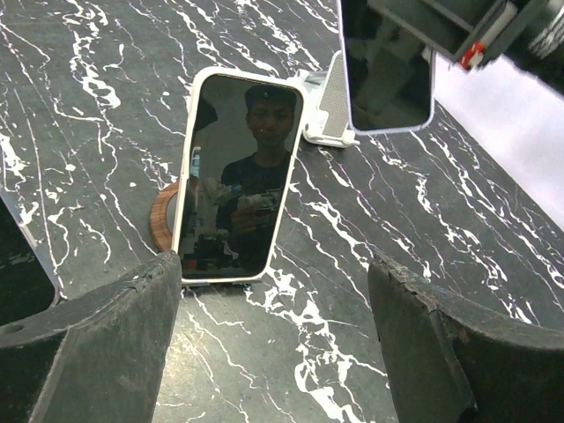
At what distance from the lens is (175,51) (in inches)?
17.42

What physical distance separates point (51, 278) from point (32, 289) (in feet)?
0.04

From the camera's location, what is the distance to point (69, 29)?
0.39 meters

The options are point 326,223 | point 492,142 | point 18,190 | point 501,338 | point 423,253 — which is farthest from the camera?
point 492,142

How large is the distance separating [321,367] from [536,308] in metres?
0.32

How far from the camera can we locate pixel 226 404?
0.841 ft

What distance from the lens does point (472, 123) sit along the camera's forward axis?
66.5 centimetres

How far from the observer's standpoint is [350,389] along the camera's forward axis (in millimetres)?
301

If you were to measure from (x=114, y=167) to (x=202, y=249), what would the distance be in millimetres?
118

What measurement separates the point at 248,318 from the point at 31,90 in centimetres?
27.2

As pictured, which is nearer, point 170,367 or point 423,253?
point 170,367

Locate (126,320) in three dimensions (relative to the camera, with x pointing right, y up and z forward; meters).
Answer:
(-0.039, -0.028, 0.096)

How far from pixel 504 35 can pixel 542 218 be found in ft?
1.44

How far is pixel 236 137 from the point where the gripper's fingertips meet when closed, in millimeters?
118

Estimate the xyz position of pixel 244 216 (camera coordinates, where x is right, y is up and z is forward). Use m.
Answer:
(-0.027, -0.004, 0.272)

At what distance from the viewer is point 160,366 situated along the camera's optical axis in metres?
0.12

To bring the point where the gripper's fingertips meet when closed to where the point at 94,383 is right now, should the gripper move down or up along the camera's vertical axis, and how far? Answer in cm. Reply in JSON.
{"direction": "down", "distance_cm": 1.7}

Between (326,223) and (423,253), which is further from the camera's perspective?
(423,253)

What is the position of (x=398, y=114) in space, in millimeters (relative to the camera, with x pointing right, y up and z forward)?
(102, 85, 334)

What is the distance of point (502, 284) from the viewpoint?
1.515 feet

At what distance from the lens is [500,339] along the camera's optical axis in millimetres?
65

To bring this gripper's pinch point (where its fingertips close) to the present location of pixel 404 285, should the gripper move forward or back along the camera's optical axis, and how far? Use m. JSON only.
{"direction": "back", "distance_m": 0.041}

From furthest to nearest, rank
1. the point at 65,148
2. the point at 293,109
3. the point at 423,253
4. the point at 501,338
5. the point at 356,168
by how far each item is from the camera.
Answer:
the point at 356,168, the point at 423,253, the point at 65,148, the point at 293,109, the point at 501,338

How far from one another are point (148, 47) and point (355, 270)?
1.091 feet

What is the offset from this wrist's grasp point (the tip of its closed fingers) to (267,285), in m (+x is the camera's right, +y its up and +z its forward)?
(-0.009, -0.043, 0.173)

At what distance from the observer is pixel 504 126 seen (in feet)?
2.09

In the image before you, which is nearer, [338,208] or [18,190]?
[18,190]
